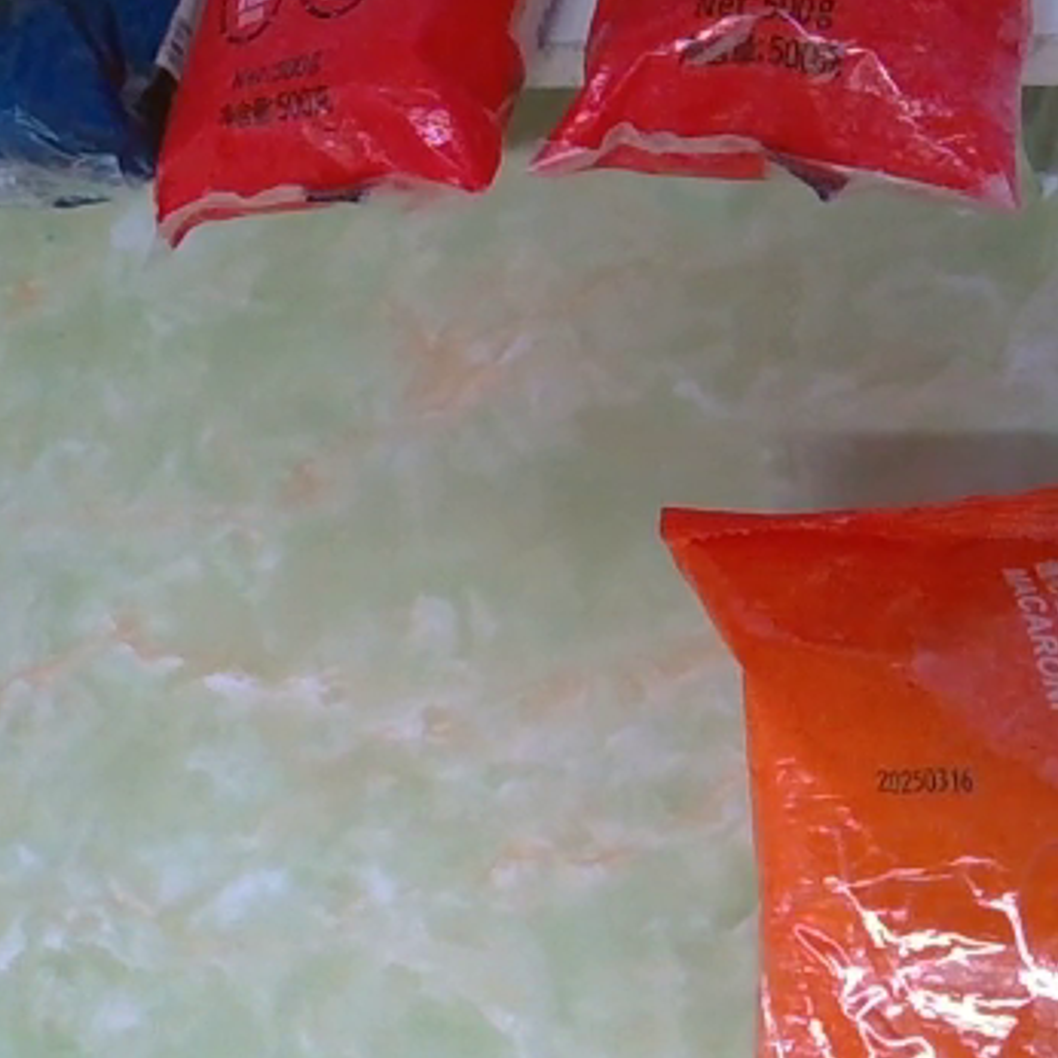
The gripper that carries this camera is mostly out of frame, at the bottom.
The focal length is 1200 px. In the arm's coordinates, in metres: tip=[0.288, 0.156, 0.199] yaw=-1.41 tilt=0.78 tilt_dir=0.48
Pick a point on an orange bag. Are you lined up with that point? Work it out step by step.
Orange bag: at (1053, 845)
Where the gripper would land if it went straight down: (753, 973)
Offset right in the picture ≈ 0.053 m
Offset up in the picture ≈ 0.020 m
Picture right, in the arm's axes = (cos(yaw), sin(yaw)) = (cos(-1.41), sin(-1.41)) = (0.160, -0.987)
Picture up, in the arm's axes = (-sin(yaw), cos(yaw)) = (0.987, 0.160)
Move = offset right · picture right + offset up · picture up = 0.053 · (0.160, -0.987) + 0.020 · (0.987, 0.160) = (0.028, -0.049) m
Goal = tip + move = (0.288, 0.156) + (0.028, -0.049) = (0.316, 0.107) m
Distance to move = √(0.028² + (-0.049)²) = 0.056 m
Lined up (within 0.02 m)? 0.056 ≥ 0.02, so no
